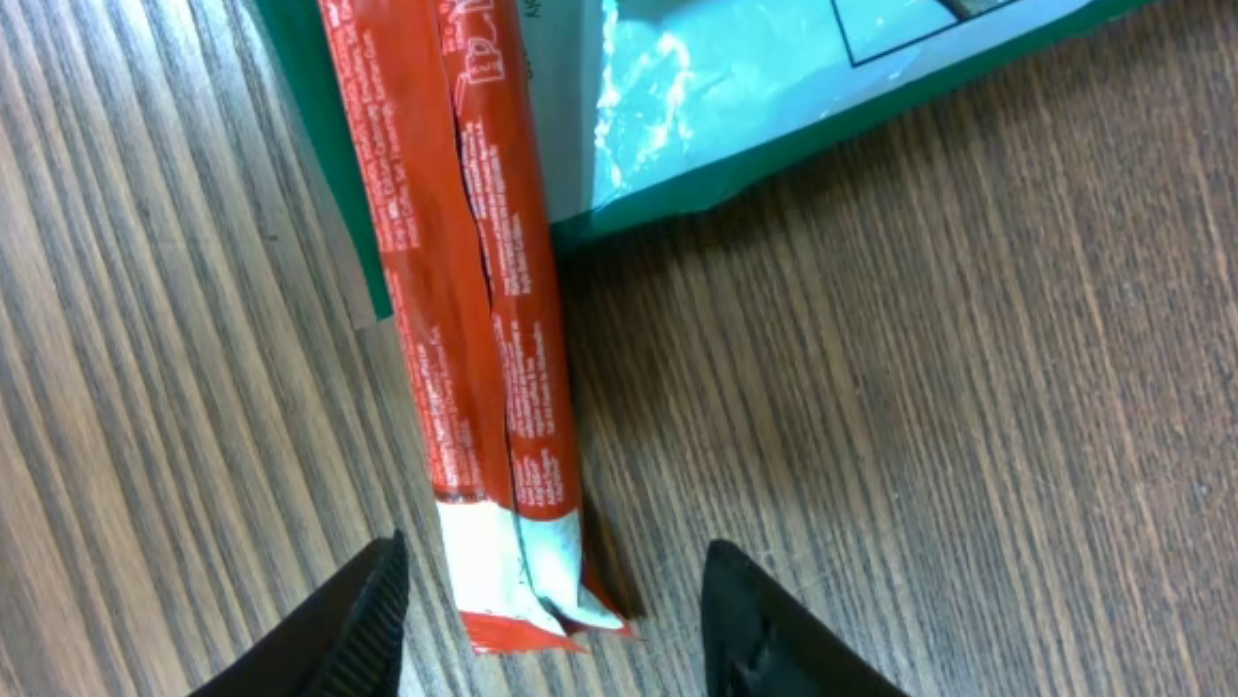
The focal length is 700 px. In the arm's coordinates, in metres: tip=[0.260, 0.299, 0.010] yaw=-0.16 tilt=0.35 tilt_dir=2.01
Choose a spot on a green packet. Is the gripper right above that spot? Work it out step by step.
Green packet: at (757, 43)
Where the gripper would land: (565, 541)
Offset right in the image ~ 0.024 m
Offset up in the image ~ 0.070 m
Image right, in the arm's axes = (cos(yaw), sin(yaw)) = (cos(-0.16), sin(-0.16)) = (0.987, -0.159)
Image up, in the arm's axes = (-sin(yaw), cos(yaw)) = (0.159, 0.987)
Move = offset right * image right + offset up * image up = 0.024 * (0.987, -0.159) + 0.070 * (0.159, 0.987) = (0.035, 0.065) m
Target = tip + move = (0.260, 0.299) + (0.035, 0.065) = (0.295, 0.364) m
Distance to move = sqrt(0.035**2 + 0.065**2) = 0.074 m
Lined up (within 0.02 m)? 0.074 >= 0.02, so no
